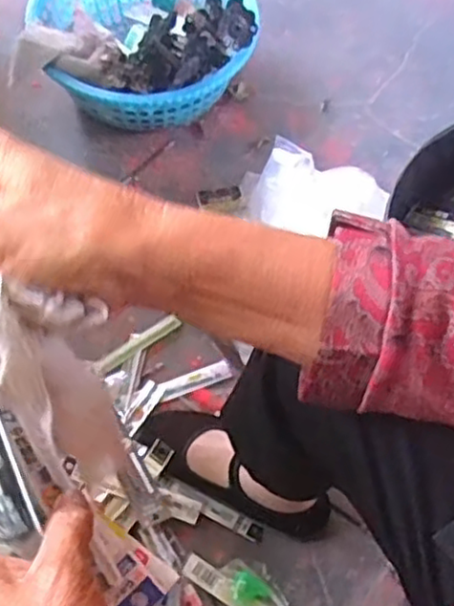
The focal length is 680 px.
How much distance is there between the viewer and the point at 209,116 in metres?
1.08

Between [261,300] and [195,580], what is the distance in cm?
51.6

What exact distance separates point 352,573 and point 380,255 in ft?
1.74

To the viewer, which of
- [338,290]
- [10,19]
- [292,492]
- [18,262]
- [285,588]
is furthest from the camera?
[10,19]

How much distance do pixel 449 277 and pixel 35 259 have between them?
0.592ft

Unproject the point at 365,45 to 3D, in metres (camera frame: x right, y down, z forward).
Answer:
(0.228, -0.420, 1.197)

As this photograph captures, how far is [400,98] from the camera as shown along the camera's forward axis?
3.665ft

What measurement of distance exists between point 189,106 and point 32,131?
0.27m

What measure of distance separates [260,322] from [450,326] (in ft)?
0.28

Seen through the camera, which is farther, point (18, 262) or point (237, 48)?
point (237, 48)

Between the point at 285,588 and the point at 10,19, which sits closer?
the point at 285,588

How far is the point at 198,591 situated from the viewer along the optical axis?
713 mm

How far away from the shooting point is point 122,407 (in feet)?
2.68

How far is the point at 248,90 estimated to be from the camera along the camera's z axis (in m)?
1.10

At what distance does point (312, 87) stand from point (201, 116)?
0.641 ft

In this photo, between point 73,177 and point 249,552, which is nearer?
point 73,177

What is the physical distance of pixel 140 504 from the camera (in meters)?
0.73

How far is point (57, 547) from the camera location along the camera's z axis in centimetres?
27.6

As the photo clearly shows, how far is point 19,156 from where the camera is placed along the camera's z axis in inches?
11.13

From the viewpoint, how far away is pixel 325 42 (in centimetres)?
120.2

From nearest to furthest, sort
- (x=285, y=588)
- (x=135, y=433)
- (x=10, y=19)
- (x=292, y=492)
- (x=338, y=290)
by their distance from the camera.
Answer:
(x=338, y=290)
(x=292, y=492)
(x=285, y=588)
(x=135, y=433)
(x=10, y=19)

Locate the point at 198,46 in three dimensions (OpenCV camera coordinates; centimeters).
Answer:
(-4.0, -34.4, 97.7)

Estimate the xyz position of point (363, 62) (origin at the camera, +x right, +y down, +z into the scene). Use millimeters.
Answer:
(221, -385, 1173)
